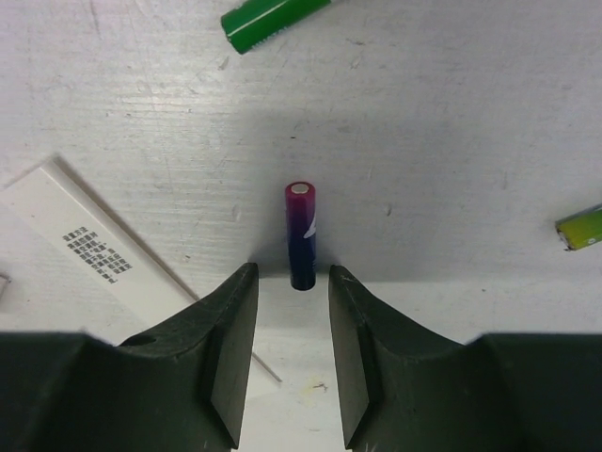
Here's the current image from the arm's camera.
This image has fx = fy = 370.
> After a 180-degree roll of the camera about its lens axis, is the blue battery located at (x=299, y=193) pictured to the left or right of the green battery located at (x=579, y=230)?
right
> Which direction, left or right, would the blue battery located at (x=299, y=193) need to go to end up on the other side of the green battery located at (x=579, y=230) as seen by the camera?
right
